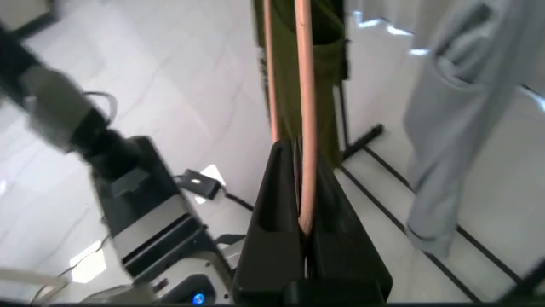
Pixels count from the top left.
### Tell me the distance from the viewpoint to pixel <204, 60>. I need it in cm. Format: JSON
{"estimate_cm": 193}

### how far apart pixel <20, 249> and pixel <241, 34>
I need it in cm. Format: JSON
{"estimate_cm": 187}

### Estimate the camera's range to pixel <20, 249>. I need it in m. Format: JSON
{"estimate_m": 1.47}

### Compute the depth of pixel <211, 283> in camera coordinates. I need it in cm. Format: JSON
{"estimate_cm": 41}

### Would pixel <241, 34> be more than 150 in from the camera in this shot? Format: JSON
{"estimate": false}

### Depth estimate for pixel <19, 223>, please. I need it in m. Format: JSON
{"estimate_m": 1.58}

